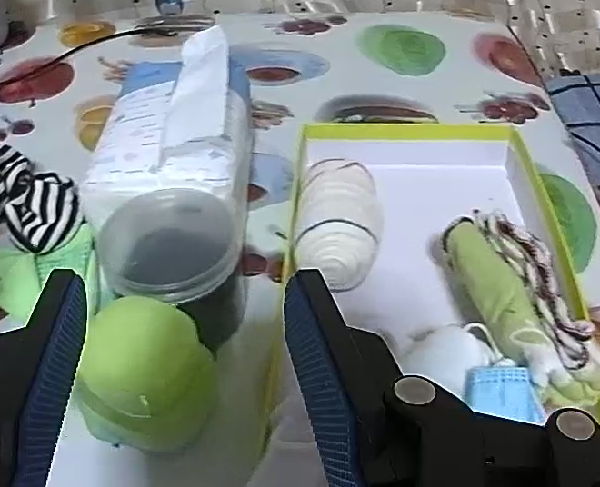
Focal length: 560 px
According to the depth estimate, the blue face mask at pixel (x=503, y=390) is 20 cm from the camera.
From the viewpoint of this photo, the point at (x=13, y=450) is 7 cm away.
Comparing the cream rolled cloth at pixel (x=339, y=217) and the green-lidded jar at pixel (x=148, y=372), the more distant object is the cream rolled cloth.
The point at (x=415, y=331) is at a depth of 29 cm.
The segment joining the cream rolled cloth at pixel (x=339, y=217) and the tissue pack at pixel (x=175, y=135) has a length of 9 cm.
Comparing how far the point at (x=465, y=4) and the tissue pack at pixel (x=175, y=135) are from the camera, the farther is the point at (x=465, y=4).
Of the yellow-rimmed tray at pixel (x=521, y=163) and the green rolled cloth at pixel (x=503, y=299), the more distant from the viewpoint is the yellow-rimmed tray.
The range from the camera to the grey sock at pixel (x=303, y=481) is 18 cm.
